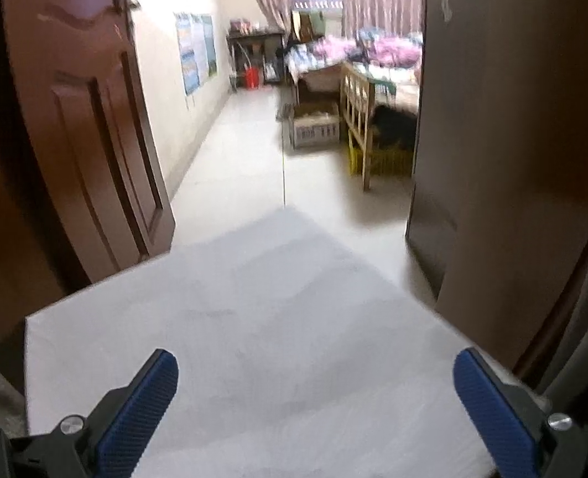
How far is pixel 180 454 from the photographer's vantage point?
0.273 meters

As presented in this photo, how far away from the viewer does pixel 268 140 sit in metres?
2.170

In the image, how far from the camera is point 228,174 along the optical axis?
179.5 cm

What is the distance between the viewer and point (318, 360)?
1.187 feet

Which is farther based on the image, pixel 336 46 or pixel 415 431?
pixel 336 46

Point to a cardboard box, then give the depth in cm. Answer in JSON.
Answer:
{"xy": [315, 126], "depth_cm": 192.6}

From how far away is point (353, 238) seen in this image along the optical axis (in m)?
1.277

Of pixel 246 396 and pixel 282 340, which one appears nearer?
pixel 246 396

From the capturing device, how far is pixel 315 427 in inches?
11.62

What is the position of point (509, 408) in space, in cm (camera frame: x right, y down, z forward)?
(5.7, 4.5, 6.8)

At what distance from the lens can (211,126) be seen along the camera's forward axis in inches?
100.26

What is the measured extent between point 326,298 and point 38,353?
1.415ft

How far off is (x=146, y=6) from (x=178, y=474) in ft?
5.587

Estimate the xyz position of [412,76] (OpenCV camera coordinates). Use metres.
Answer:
(0.738, -1.042, 1.889)

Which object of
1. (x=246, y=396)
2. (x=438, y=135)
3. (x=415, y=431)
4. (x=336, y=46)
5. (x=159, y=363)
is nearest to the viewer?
(x=159, y=363)

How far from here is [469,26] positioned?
0.576 metres

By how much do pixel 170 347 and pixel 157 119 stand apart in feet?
4.547

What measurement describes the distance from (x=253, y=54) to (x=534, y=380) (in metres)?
4.093
